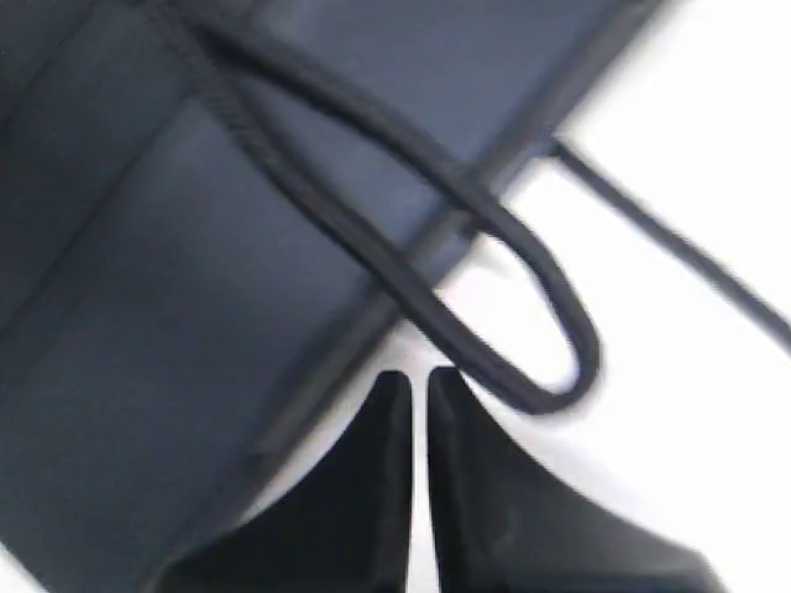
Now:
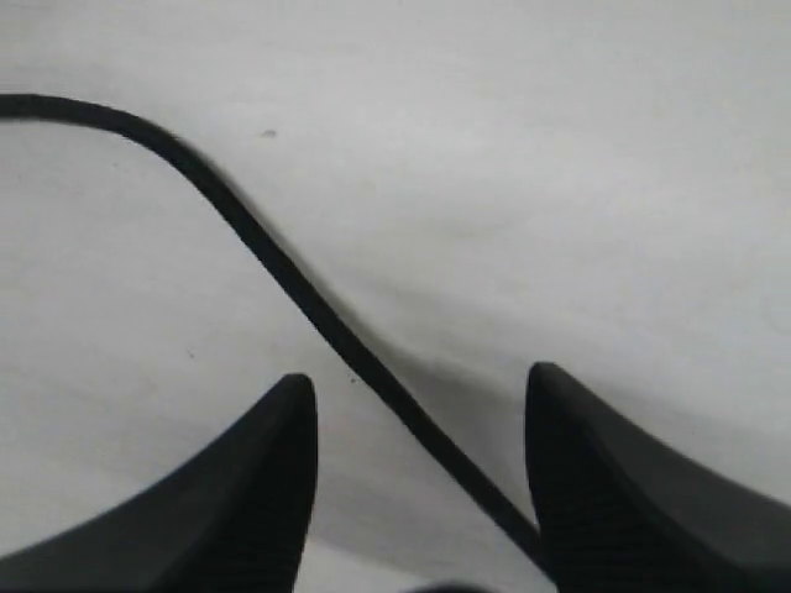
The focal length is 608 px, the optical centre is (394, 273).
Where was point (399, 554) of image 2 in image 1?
out of view
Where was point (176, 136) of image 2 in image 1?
out of view
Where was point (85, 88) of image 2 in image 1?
out of view
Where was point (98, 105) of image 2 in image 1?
out of view
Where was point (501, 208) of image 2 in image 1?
out of view
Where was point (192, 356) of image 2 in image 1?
out of view
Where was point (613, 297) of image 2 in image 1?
out of view
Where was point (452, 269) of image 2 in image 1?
out of view
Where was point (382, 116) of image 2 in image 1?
out of view
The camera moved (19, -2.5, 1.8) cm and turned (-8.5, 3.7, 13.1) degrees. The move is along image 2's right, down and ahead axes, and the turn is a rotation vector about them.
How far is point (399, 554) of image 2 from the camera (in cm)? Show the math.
In image 1: out of view, so can't triangulate
Depth by eye ~ 17.7 cm
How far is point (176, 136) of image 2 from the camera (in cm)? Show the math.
In image 1: out of view, so can't triangulate
Depth by eye ~ 17.1 cm
